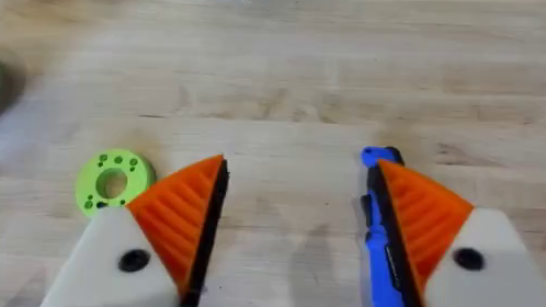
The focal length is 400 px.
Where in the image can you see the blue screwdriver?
(385, 257)

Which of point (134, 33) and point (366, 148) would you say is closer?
point (366, 148)

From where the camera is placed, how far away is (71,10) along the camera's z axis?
59.9 cm

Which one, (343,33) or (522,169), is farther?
(343,33)

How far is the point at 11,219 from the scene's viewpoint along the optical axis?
0.497 meters

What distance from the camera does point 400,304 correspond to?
1.220 ft

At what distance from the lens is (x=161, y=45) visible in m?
0.558

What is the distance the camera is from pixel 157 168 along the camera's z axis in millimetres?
497

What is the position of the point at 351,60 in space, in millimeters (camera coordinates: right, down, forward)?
(101, -119, 515)

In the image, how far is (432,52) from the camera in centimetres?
50.5

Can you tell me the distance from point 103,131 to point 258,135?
0.655 ft

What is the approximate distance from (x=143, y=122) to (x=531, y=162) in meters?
0.468

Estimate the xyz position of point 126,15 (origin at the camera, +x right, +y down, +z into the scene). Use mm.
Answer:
(-207, -195, 584)

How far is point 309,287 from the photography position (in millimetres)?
428

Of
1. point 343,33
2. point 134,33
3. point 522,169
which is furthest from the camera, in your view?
point 134,33

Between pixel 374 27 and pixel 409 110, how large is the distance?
4.97 inches

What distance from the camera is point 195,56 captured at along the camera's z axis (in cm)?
54.6

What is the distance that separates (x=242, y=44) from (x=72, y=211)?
0.977 ft
